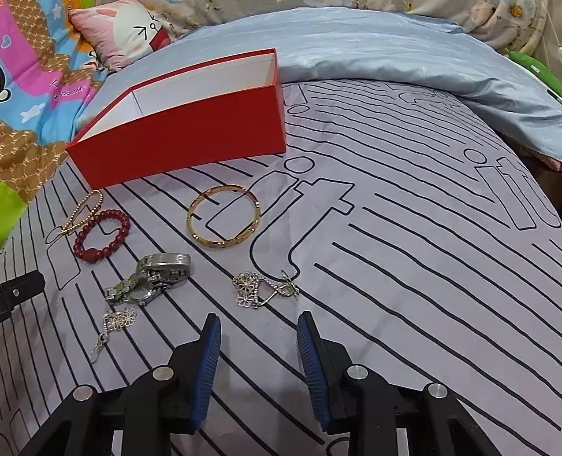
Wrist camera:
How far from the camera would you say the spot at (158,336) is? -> Approx. 141 mm
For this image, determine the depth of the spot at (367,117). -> Approx. 272 mm
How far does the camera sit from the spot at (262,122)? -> Approx. 219 mm
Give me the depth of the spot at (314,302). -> Approx. 145 mm
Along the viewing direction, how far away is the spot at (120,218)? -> Approx. 210 mm
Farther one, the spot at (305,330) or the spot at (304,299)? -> The spot at (304,299)
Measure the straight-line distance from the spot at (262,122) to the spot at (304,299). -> Approx. 150 mm
